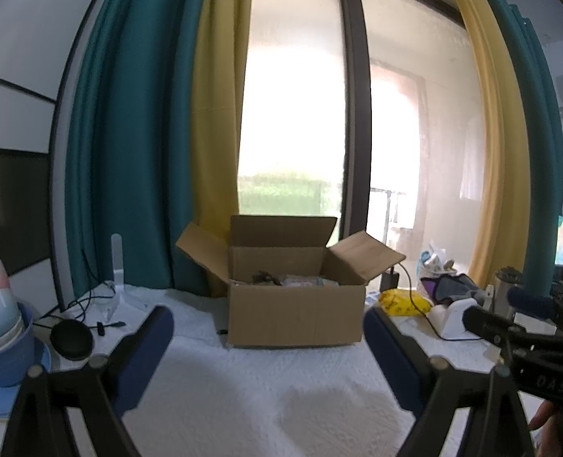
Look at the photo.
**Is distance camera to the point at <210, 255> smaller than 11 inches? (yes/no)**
no

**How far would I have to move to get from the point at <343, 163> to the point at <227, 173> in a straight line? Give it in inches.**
15.3 inches

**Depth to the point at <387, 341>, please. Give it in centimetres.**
8.7 centimetres

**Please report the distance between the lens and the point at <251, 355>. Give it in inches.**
16.1 inches

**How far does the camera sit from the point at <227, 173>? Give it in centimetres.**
57.2 centimetres

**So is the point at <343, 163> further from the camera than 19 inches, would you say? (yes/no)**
yes

